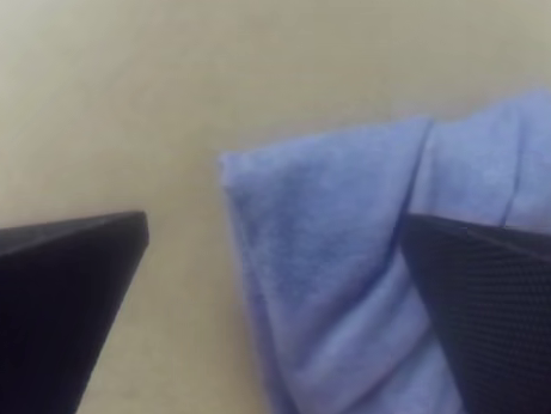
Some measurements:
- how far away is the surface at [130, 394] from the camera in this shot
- 0.154m
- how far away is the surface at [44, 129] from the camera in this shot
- 0.128m
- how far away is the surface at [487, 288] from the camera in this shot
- 0.071m
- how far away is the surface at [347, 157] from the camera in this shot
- 0.120m
